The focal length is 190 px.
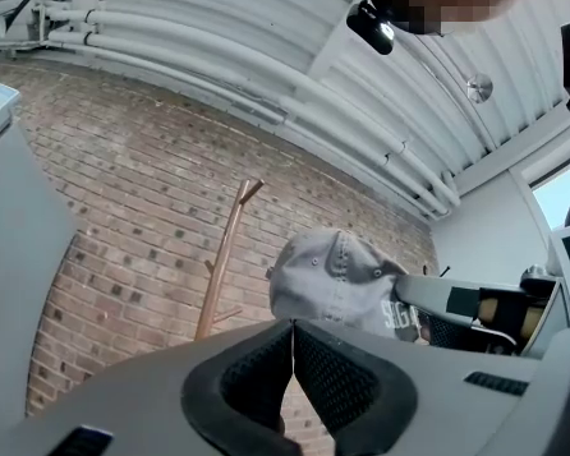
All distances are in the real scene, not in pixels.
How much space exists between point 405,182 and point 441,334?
163.9cm

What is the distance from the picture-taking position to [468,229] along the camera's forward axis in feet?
4.959

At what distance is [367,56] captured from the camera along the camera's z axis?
999 millimetres

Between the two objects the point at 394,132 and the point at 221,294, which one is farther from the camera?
the point at 394,132

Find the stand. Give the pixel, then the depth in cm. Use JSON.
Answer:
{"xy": [221, 259], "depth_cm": 46.8}

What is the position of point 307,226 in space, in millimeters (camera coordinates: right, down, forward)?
(127, -7, 1090)

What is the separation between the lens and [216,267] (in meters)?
0.455

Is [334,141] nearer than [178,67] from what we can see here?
No

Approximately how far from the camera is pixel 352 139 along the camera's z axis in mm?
1212

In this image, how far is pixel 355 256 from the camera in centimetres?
17.1

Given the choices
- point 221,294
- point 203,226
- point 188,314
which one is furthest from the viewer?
point 203,226

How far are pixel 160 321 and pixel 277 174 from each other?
96.7 centimetres

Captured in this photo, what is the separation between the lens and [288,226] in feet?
3.382

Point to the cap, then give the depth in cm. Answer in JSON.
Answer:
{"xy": [330, 282], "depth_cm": 15.6}

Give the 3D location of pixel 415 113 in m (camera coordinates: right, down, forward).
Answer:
(1.077, -0.955, 1.263)

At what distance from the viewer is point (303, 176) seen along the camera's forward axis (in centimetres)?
125.6

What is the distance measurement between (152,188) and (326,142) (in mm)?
1123

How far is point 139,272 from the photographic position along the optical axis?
0.628 meters

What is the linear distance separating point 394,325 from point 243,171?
104.2 centimetres
